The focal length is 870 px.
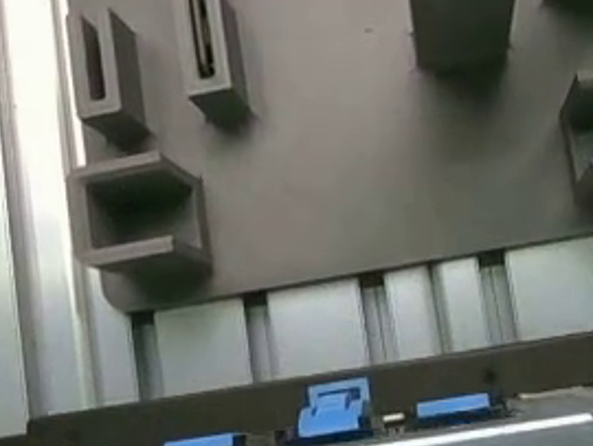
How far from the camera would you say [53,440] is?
28.7cm

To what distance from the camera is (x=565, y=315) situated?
0.27 m

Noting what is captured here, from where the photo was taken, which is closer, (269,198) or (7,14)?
(269,198)

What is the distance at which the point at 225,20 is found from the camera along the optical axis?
28.9 centimetres

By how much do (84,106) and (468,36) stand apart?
12.6 cm

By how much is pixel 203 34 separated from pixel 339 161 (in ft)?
0.20

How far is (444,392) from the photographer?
259mm

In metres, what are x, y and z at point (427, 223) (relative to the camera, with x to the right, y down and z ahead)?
(0.044, 0.000, 0.286)

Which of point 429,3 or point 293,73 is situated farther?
point 293,73

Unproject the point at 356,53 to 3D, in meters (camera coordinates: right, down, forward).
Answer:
(0.021, -0.058, 0.302)

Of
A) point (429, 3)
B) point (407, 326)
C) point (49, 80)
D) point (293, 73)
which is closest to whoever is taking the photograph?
point (429, 3)

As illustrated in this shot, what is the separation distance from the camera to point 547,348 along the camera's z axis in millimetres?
258

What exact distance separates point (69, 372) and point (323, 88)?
131mm

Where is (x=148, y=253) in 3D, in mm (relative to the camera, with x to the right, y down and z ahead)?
(-44, 10, 265)

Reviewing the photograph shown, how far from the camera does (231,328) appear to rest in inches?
11.55

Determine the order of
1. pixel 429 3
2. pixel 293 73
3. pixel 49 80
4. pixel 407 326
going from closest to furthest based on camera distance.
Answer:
pixel 429 3 → pixel 407 326 → pixel 293 73 → pixel 49 80

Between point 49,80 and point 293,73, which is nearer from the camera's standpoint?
point 293,73

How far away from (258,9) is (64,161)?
0.09m

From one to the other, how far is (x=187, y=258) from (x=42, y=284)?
0.213 feet

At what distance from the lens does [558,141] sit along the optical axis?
0.927 ft

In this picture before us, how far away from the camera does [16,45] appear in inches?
13.08

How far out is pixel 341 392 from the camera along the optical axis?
15.9 centimetres

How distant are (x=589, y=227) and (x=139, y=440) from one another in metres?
0.16
